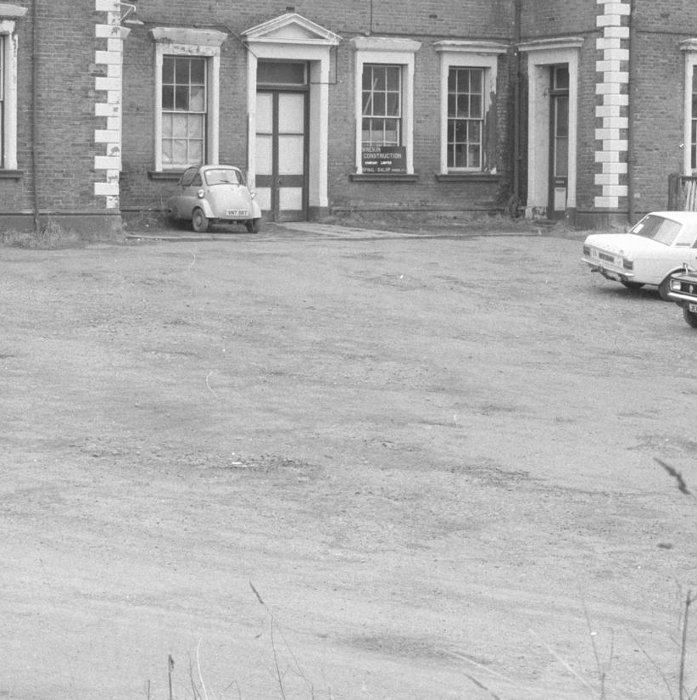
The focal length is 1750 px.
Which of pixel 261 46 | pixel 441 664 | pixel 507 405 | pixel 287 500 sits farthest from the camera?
pixel 261 46

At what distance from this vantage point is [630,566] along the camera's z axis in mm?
10427

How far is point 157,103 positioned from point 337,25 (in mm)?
4332

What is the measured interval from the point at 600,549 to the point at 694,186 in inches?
998

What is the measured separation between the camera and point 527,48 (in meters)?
36.0

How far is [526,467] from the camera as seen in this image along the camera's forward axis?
13.3 meters

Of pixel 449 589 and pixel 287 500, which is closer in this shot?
pixel 449 589

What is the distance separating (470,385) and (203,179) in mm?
14770

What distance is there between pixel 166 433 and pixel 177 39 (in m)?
19.4

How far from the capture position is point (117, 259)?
2402 centimetres

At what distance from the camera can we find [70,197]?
89.9 feet

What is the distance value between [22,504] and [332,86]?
23.7m

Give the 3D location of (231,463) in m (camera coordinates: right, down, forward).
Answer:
(-0.86, 0.82, 12.77)

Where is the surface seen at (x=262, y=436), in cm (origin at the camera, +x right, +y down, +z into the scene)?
(-68, 68, 1384)

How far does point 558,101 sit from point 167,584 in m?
28.1

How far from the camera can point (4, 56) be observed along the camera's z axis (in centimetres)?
2669

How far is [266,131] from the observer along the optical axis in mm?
33313

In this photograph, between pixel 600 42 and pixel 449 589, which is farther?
pixel 600 42

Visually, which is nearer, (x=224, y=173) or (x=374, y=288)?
(x=374, y=288)

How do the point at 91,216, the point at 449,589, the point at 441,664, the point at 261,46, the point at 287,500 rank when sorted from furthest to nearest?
the point at 261,46 → the point at 91,216 → the point at 287,500 → the point at 449,589 → the point at 441,664

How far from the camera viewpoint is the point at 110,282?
2152cm

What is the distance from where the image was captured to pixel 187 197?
30867 millimetres

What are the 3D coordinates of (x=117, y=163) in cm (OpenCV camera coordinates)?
(-370, -299, 2782)
